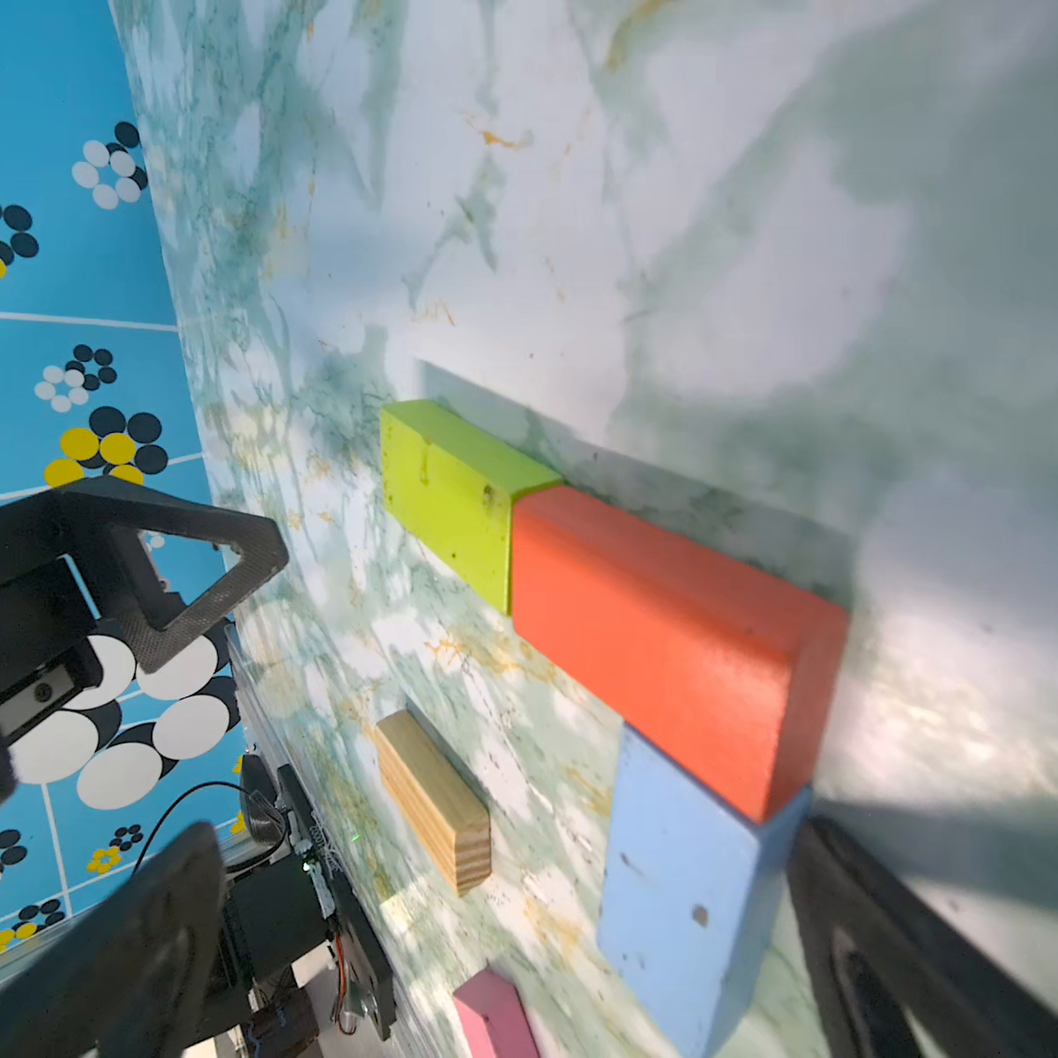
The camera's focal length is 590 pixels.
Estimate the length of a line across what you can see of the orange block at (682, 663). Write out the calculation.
Real size ≈ 5.6 cm
Endpoints: (512, 588), (825, 726)
Size in pixels = √((825 − 512)² + (726 − 588)²) = 342 px
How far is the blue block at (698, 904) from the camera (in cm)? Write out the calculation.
Real size ≈ 2.9 cm
Endpoints: (605, 877), (771, 926)
Size in pixels = √((771 − 605)² + (926 − 877)²) = 173 px
Distance from the camera = focal length × real size / size in pixels = 590 × 2.9 / 173 = 9.9 cm
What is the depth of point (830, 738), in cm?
8.7
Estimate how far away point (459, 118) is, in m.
0.127
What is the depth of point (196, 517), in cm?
19.1
